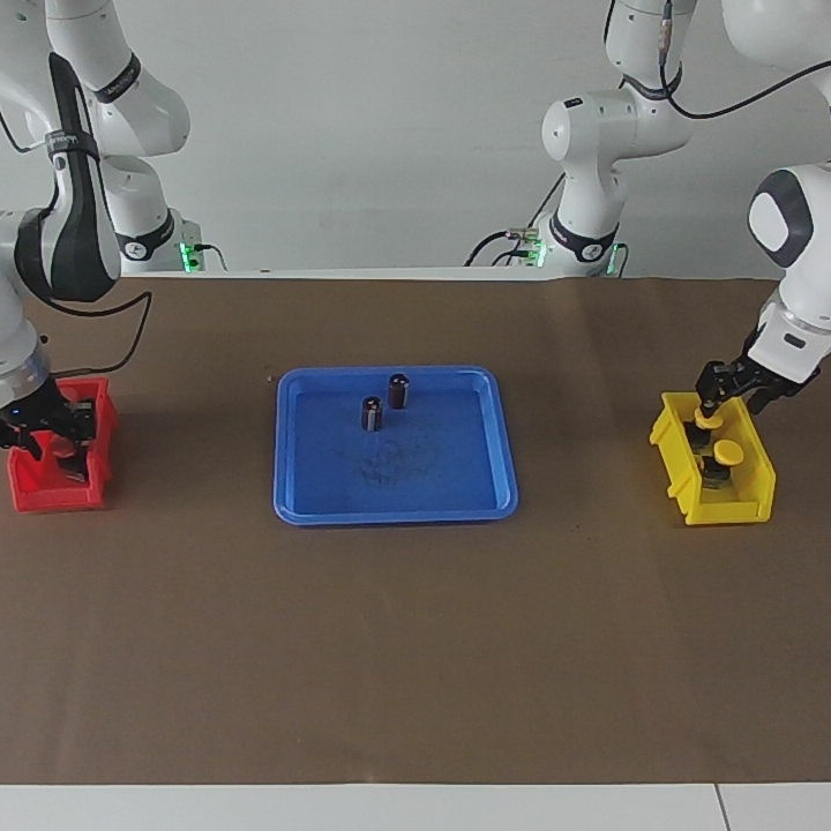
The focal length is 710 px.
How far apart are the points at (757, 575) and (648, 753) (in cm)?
29.3
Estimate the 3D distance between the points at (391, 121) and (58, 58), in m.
1.079
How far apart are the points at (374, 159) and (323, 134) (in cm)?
14.5
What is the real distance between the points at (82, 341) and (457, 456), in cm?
63.0
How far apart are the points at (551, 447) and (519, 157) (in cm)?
101.5
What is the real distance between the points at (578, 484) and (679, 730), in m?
0.334
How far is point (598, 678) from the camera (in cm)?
85.6
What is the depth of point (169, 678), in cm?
84.5
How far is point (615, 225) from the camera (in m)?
1.282
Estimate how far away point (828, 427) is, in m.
1.080
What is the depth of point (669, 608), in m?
0.903
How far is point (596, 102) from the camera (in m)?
1.102
